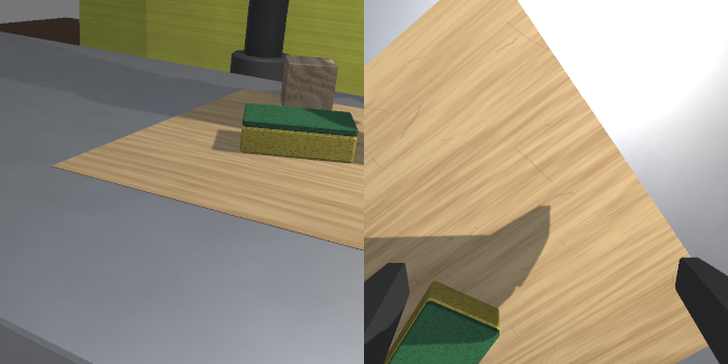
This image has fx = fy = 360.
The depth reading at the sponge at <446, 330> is 27 cm.
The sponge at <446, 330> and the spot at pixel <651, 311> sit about 18 cm from each other.
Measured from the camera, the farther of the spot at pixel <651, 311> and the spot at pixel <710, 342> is the spot at pixel <651, 311>.
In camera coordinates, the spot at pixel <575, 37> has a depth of 23 cm.
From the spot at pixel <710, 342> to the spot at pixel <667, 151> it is 17 cm.
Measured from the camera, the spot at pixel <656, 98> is 25 cm away.
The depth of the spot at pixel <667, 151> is 27 cm.
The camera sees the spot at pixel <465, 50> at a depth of 23 cm.
